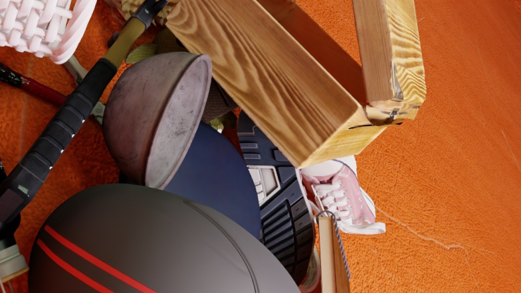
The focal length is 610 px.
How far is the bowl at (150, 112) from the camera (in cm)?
59.3
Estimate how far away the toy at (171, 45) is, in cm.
78.1
